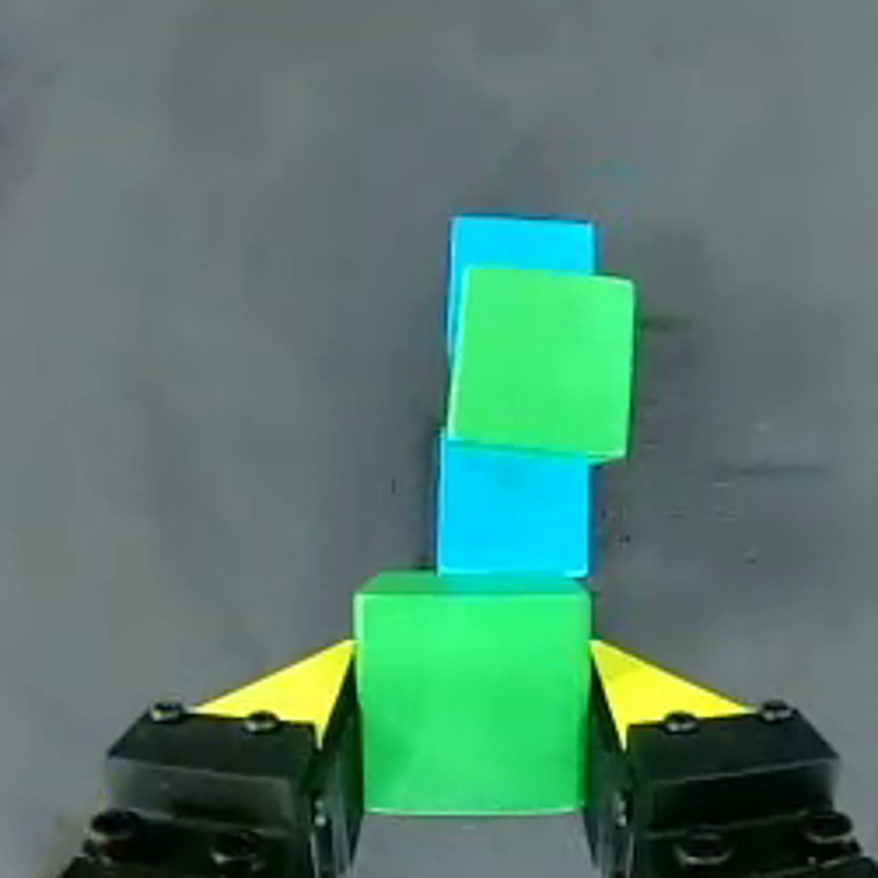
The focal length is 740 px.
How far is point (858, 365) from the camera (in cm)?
18.3
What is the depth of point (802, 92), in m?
0.197
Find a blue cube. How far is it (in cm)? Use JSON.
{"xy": [512, 505], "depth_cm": 14.5}
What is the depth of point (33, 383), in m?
0.172
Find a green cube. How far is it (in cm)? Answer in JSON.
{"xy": [470, 662], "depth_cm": 8.7}
